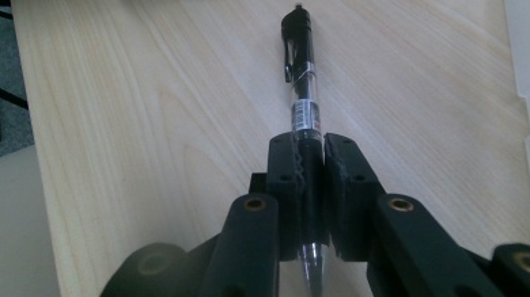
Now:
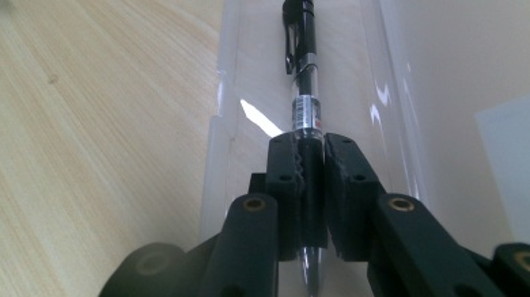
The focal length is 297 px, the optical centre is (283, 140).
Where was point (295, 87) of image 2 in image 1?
moved
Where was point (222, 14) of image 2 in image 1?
[484, 11]
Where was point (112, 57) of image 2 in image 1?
[365, 36]
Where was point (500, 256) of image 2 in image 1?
on the gripper
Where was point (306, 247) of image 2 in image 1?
moved
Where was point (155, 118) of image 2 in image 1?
[429, 104]
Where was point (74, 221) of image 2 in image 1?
hidden
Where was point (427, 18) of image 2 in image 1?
out of view
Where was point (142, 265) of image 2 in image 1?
on the gripper
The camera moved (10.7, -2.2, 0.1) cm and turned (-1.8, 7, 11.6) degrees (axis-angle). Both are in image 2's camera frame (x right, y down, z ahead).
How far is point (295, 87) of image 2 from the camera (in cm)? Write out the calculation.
Same point in image 1: it moved, so can't triangulate
Depth by eye ≈ 11.9 cm
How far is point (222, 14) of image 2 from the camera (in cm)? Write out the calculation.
Same point in image 1: (484, 11)
Lens distortion: small
Without the rotation = (484, 11) rotated by (1.8, -7, -11.6) degrees = (409, -24)
Parallax in x = 409 - 222 = 187 px
Pixels from centre = 409 - 283 = 126 px
Depth = (focal length × move right - pixels from centre × move ahead) / parallax = (297 × 10.7 - 126 × 0.1) / 187 = (3177.9 - 12.6) / 187 = 3165.3 / 187 = 16.9 cm
